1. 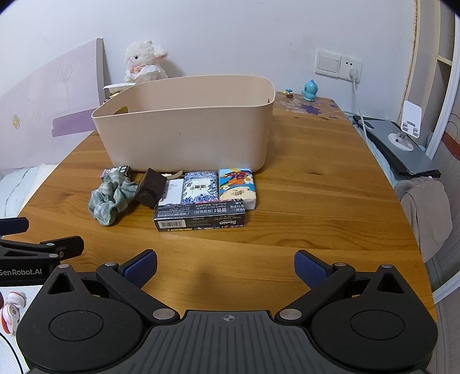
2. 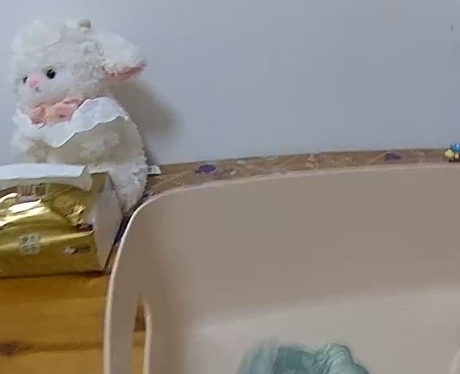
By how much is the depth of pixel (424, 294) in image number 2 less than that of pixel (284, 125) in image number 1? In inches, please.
4.0
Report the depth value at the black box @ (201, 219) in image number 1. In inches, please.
10.0
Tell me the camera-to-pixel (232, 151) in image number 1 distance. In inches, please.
11.6
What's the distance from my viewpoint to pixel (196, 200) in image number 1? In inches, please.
10.7
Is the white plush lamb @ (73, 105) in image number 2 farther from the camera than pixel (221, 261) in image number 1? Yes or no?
yes
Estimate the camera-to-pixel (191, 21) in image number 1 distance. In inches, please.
20.3
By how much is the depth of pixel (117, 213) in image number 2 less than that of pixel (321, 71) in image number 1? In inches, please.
3.2
